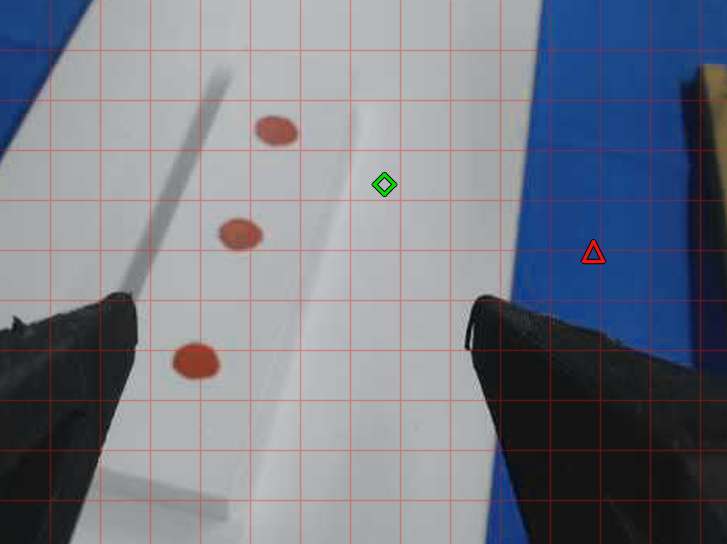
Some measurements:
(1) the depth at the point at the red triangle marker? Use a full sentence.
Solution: From the lens, the point at the red triangle marker is about 42.9 centimeters away.
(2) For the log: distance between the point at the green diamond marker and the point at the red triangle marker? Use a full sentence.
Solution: The vector from the point at the green diamond marker to the point at the red triangle marker has a length of 9.3 centimeters.
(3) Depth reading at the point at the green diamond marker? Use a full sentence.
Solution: The point at the green diamond marker appears at a camera distance of 43.1 centimeters.
